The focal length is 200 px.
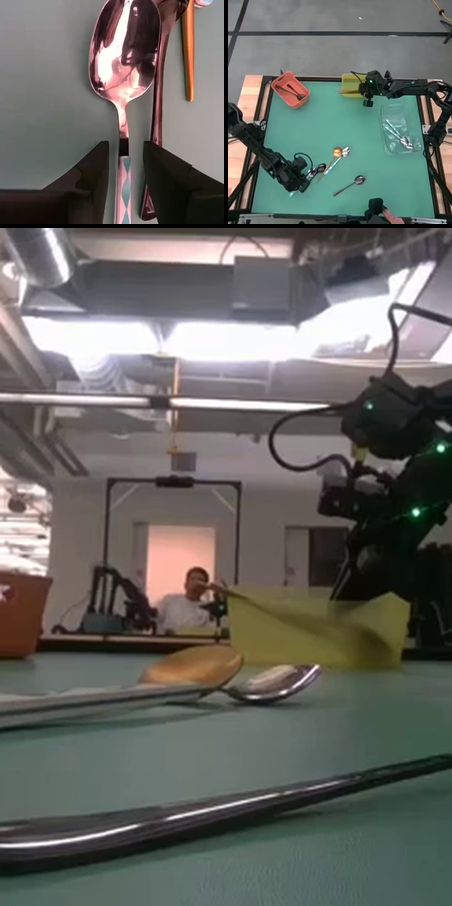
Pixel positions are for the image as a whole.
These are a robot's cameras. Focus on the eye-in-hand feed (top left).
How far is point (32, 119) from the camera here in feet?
0.288

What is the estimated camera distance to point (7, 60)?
80mm

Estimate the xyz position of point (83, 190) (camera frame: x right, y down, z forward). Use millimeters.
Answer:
(-8, 22, 56)

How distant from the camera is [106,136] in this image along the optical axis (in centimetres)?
10.6

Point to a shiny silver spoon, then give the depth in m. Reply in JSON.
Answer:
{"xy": [123, 56], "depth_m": 0.092}

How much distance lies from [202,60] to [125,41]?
0.207ft

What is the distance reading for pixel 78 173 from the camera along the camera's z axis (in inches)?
2.66

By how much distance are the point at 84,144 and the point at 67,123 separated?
0.014 m

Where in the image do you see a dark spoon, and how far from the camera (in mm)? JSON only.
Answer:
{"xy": [157, 99], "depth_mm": 110}

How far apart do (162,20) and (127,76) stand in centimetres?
3.3

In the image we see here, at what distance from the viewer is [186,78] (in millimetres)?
122

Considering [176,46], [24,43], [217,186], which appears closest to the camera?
[217,186]

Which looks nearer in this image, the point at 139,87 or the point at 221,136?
the point at 139,87

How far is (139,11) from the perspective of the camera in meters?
0.090

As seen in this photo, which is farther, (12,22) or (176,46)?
(176,46)

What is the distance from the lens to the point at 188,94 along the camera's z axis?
0.125m

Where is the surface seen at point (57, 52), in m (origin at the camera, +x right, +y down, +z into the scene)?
(-0.024, -0.026, 0.088)

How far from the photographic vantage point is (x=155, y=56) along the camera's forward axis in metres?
0.099

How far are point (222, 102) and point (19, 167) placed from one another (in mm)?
136

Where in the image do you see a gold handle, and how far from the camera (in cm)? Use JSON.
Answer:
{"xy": [188, 56], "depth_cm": 11.8}
